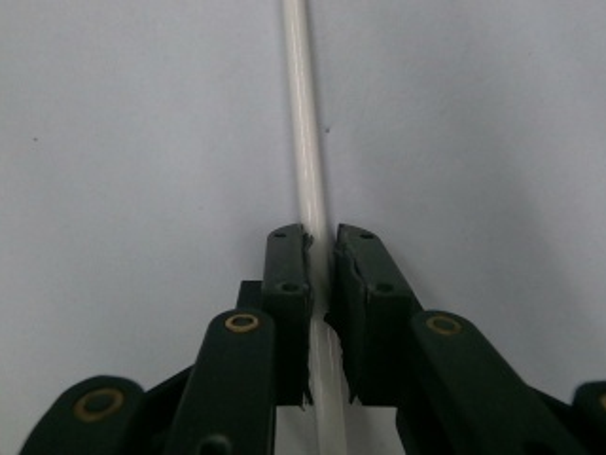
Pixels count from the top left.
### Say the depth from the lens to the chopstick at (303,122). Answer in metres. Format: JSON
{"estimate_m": 0.107}

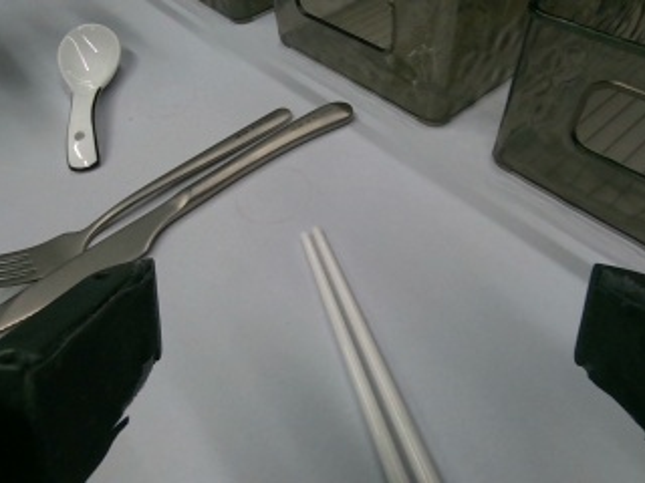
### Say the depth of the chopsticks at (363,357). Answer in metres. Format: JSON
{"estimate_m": 0.164}

